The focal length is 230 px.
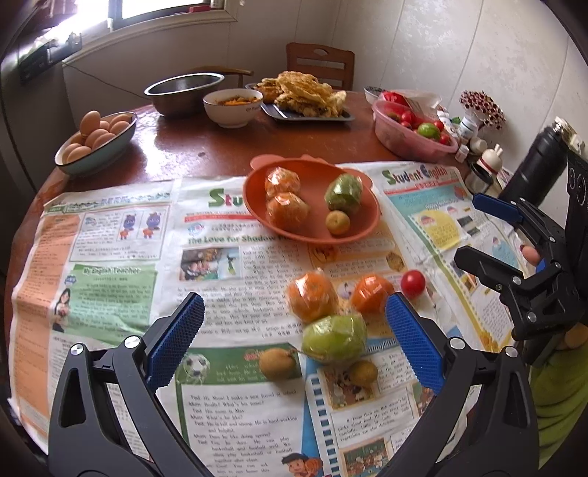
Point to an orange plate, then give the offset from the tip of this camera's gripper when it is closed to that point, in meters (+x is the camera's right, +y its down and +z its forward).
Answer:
(316, 176), offset (0.031, -0.113, 0.164)

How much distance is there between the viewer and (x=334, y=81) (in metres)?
1.070

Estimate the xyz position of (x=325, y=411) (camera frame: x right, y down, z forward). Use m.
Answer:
(0.025, 0.140, 0.138)

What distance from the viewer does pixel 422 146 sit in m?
0.349

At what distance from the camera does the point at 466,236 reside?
0.288 m

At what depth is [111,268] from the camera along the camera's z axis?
0.182 m

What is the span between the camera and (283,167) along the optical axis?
11.11 inches

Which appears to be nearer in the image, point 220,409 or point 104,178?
point 220,409

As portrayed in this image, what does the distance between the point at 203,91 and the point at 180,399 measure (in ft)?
1.604

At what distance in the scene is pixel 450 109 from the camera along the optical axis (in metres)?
0.676

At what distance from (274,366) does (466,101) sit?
897 millimetres

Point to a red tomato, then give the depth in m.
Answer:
(412,281), 0.202 m

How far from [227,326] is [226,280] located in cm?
4.3

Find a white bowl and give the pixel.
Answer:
[233, 106]

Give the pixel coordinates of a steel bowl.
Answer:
(184, 90)

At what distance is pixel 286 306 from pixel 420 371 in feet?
0.457

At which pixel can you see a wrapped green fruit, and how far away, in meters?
(344, 193), 0.235 meters

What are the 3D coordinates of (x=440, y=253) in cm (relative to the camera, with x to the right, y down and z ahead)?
(19.8, 2.5, 25.8)

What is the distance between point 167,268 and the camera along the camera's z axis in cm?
19.5

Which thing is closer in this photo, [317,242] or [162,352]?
[162,352]

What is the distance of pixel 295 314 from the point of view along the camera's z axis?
17.3 cm

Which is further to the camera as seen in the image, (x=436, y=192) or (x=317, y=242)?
(x=436, y=192)
